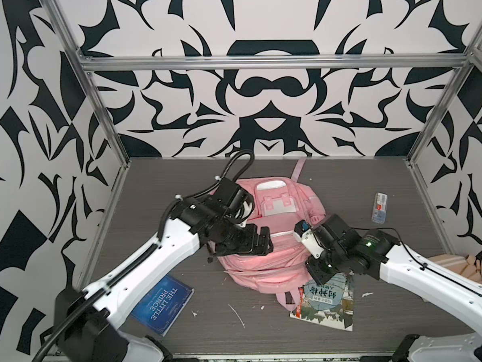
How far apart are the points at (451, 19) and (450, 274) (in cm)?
78.0
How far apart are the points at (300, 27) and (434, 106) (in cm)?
58.7
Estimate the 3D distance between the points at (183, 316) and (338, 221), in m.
0.522
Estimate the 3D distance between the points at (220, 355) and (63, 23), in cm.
100.9
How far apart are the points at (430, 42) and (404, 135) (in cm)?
37.3
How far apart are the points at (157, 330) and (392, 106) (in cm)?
105.9
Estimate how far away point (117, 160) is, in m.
1.262
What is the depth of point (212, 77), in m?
1.022
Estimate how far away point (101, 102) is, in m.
1.070
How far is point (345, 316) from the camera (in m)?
0.840
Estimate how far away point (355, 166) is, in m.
1.258
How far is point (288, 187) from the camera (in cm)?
109.4
